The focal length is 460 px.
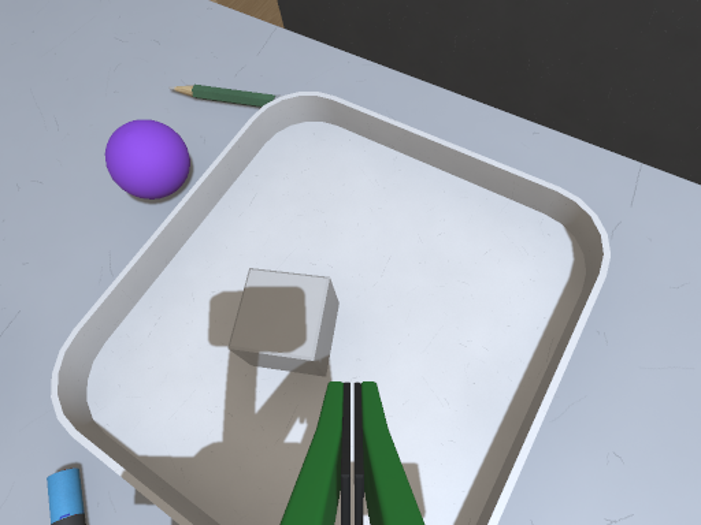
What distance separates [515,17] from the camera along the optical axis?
2.019 ft

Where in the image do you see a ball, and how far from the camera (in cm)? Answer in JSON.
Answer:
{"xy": [147, 159], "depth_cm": 27.2}

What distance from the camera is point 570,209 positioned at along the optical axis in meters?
0.259

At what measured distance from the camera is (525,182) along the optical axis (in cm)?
26.3

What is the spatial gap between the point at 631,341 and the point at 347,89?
0.243 m

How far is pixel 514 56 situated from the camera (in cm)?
66.6

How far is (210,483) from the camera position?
233 mm

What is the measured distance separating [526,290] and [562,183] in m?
0.078

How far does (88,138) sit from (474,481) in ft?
1.117

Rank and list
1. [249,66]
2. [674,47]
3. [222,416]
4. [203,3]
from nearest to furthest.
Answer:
[222,416] < [249,66] < [203,3] < [674,47]

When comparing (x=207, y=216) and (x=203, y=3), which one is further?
(x=203, y=3)

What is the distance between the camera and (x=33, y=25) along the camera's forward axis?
401mm

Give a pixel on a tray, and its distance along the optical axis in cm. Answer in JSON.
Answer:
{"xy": [416, 317], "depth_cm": 25.8}

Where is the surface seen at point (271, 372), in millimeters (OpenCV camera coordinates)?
(-43, 60, 253)

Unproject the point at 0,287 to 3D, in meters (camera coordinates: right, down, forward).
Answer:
(-0.223, 0.016, 0.296)

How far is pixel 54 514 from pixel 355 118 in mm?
271

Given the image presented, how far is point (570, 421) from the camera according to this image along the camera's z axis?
232mm

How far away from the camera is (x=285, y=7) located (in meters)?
0.842

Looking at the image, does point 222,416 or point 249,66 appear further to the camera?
point 249,66

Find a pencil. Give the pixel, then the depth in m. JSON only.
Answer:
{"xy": [226, 95], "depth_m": 0.333}

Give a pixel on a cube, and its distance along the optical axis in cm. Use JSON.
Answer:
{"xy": [285, 321], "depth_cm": 22.0}
